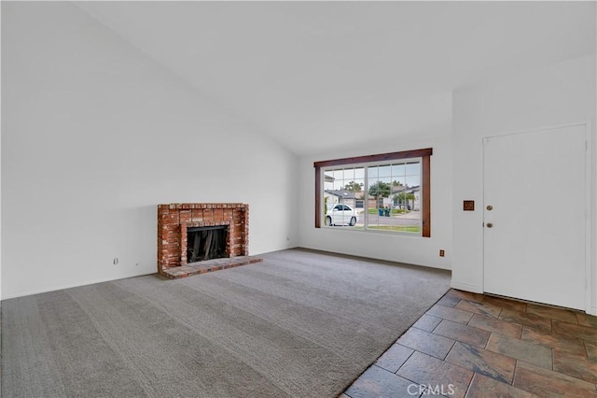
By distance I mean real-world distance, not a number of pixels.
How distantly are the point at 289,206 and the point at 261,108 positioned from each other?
2.60 meters

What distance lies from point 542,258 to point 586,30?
2.38 m

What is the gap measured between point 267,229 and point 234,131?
231 cm

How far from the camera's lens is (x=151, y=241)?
4.54 m

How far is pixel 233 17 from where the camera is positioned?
3.43 meters

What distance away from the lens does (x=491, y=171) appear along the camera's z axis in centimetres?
349

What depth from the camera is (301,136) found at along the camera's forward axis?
6031 mm

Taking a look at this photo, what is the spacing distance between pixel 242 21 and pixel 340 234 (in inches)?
178

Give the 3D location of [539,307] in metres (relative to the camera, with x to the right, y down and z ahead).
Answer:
(2.74, 1.24, 3.06)

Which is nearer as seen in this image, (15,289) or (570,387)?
(570,387)

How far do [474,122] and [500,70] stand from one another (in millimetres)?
639

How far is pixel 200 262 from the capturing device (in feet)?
16.5

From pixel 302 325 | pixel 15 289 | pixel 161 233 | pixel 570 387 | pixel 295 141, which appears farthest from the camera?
pixel 295 141

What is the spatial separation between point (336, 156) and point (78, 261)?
5154 mm

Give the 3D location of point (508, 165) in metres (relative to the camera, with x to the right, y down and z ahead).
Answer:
(2.63, -0.41, 3.37)

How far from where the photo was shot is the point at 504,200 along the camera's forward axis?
3.39m

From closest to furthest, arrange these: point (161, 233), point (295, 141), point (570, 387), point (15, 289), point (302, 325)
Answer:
point (570, 387), point (302, 325), point (15, 289), point (161, 233), point (295, 141)

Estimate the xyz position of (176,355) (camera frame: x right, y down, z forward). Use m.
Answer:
(-0.95, 1.22, 2.10)

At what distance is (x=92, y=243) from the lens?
3.91 m

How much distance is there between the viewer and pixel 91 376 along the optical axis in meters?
1.85

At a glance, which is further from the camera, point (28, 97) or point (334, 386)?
point (28, 97)

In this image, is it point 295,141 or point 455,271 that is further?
point 295,141

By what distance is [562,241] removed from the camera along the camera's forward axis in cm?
302
